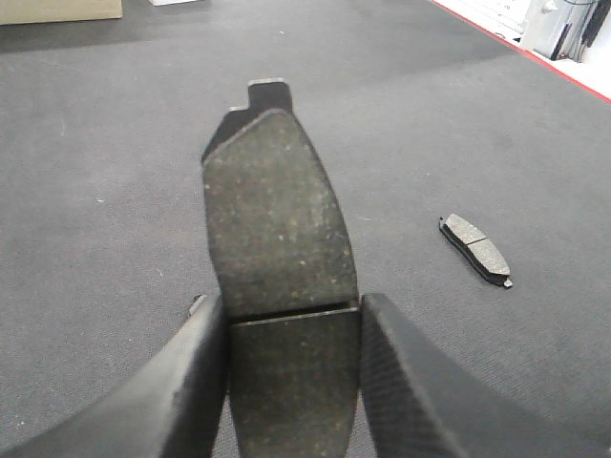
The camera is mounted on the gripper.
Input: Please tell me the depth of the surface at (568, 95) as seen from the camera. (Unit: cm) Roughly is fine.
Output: 88 centimeters
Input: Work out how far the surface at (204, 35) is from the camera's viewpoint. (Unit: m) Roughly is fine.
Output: 0.95 meters
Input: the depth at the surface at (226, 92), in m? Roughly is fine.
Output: 0.79 meters
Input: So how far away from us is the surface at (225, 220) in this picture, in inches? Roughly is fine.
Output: 5 inches
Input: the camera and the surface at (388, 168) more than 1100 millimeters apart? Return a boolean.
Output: false
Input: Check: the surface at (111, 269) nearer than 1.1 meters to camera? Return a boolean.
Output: true
